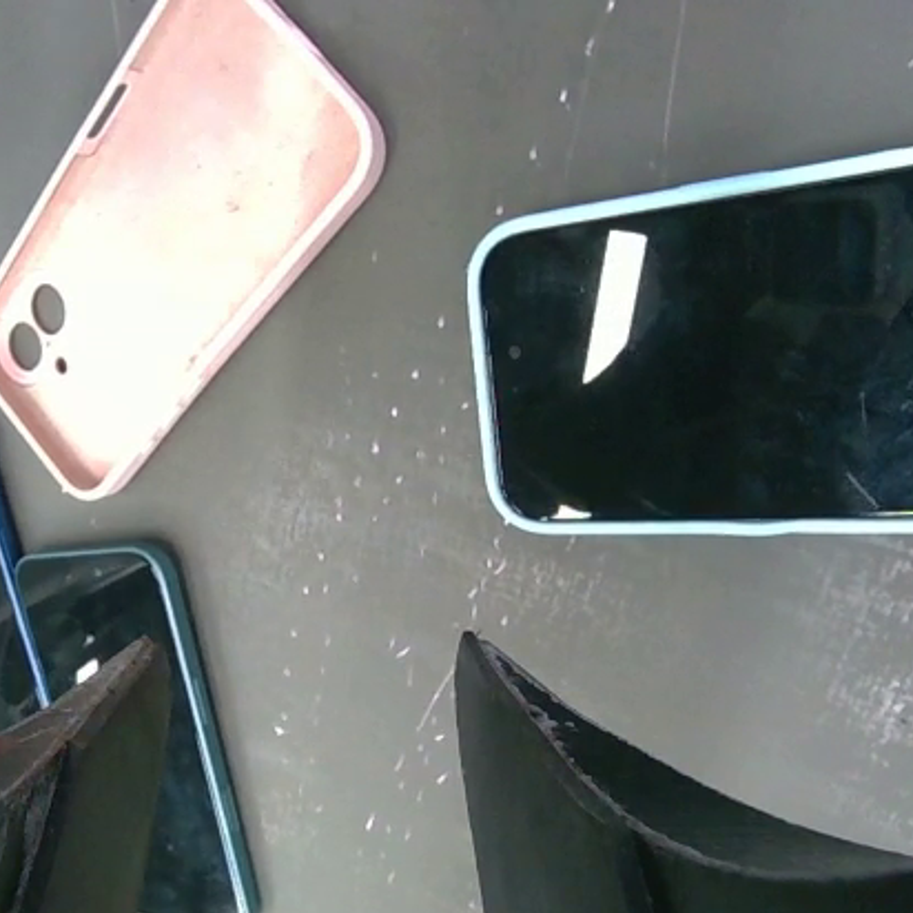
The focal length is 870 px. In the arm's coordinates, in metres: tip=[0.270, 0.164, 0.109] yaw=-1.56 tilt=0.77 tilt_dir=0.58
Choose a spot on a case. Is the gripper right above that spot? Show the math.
Case: at (207, 211)
Going straight down, the gripper lands at: (489, 536)
Gap right in the image ≈ -0.086 m
Gap up in the image ≈ 0.087 m
Image right, in the arm's axes = (cos(yaw), sin(yaw)) = (cos(-1.56), sin(-1.56)) = (0.011, -1.000)
Image up, in the arm's axes = (-sin(yaw), cos(yaw)) = (1.000, 0.011)
Move = gap right × image right + gap up × image up = -0.086 × (0.011, -1.000) + 0.087 × (1.000, 0.011) = (0.086, 0.087) m
Goal = tip + move = (0.270, 0.164) + (0.086, 0.087) = (0.356, 0.251) m
Distance to move = √(0.086² + 0.087²) = 0.122 m
Lined up (within 0.02 m)? 0.122 ≥ 0.02, so no
